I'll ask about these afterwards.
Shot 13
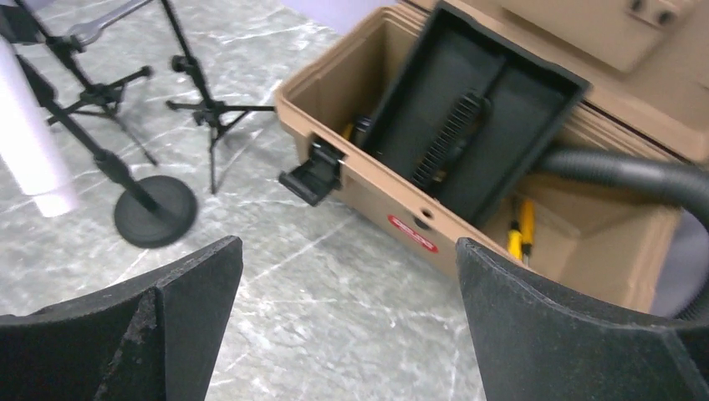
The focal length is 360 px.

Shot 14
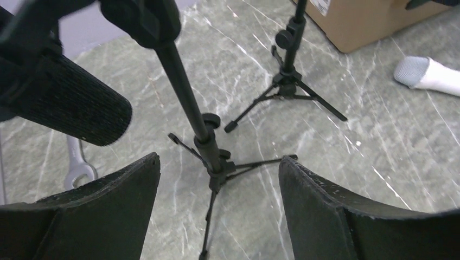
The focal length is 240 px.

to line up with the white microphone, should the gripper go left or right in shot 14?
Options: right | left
right
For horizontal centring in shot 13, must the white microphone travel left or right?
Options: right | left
right
